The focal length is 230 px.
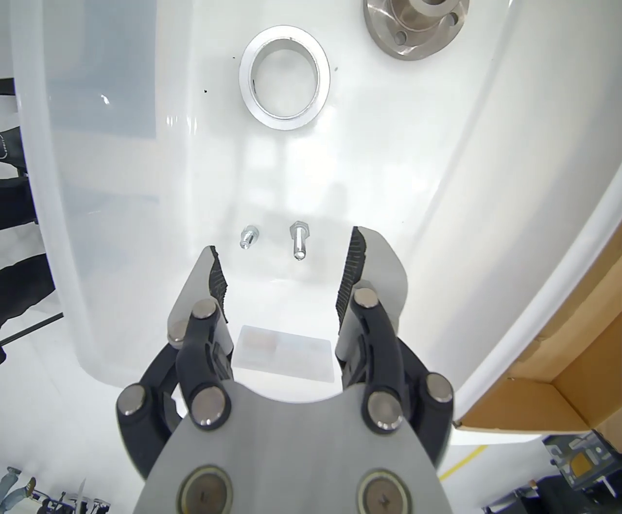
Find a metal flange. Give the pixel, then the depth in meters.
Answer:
(416, 25), 0.106 meters

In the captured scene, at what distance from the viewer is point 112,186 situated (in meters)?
0.102

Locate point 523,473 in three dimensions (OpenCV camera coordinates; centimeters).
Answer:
(254.2, 249.6, 220.5)

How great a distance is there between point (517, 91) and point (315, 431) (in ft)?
0.700

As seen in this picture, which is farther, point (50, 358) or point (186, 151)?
point (50, 358)

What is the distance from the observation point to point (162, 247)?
0.580 feet

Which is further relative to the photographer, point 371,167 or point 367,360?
point 371,167

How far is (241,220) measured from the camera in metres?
0.175

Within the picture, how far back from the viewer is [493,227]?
177 mm

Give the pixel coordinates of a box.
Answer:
(559, 389)

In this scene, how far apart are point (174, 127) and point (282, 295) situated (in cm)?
14.8

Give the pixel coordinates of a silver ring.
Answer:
[285,84]

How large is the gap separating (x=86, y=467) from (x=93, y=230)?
9.687 feet

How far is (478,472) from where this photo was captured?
2181 mm

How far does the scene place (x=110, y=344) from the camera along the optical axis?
114 millimetres

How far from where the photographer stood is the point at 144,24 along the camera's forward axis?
118 mm

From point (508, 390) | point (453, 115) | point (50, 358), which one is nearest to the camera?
point (453, 115)

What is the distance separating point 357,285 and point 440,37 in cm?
14.0

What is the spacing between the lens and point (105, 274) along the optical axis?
0.105m

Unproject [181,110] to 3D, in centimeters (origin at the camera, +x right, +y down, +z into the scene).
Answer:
(-7.1, -8.5, 14.1)
